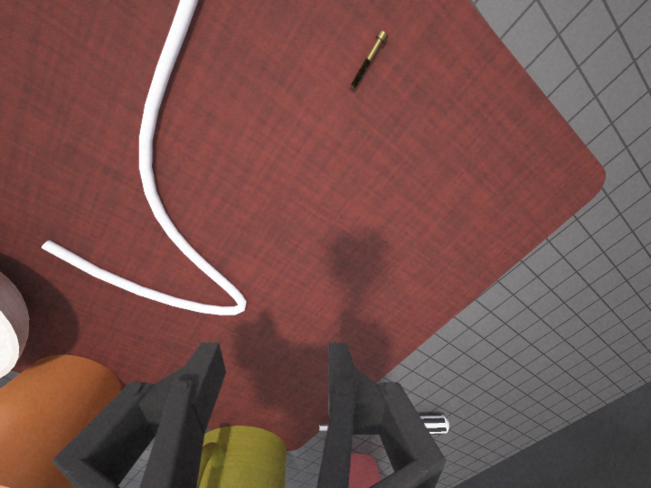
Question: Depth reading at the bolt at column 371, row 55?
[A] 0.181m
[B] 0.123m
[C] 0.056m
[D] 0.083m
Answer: [B]

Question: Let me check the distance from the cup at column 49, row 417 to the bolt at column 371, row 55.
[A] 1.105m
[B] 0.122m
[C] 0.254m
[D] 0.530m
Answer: [C]

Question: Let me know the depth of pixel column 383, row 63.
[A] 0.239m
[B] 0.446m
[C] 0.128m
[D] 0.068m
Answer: [C]

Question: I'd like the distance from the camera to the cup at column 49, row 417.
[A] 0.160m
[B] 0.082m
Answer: [A]

